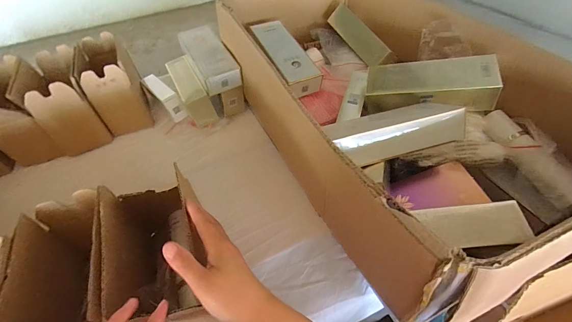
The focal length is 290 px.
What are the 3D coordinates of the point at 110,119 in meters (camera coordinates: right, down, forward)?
(-0.415, -0.097, 0.682)

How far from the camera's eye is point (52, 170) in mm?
662

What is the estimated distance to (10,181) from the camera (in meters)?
0.65

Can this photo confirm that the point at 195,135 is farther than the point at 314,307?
Yes

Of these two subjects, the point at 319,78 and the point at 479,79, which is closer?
the point at 479,79

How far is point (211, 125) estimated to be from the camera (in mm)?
700

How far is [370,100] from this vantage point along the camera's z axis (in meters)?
0.53

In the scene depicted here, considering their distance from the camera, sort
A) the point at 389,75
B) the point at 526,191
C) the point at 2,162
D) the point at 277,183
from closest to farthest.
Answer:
1. the point at 526,191
2. the point at 389,75
3. the point at 277,183
4. the point at 2,162

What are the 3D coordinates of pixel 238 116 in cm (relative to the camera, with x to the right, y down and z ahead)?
(-11.9, -11.2, 72.3)

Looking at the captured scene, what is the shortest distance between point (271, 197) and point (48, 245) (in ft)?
1.12

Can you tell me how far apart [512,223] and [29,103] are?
84.6 cm

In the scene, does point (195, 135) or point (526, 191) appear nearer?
point (526, 191)

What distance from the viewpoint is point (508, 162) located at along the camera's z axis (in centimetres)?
44.5

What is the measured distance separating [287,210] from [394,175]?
7.96 inches

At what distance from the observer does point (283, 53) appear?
0.64 metres

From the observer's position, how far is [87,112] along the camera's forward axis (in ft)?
2.10

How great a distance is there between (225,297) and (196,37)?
0.62 metres

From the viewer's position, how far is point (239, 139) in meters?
0.68

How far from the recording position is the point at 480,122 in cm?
48.8

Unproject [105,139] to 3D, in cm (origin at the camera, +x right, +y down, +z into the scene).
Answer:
(-43.8, -5.1, 70.1)

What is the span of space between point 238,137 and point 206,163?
98 millimetres

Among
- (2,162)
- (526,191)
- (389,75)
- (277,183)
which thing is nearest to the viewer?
(526,191)

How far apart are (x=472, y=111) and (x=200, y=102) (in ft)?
1.74
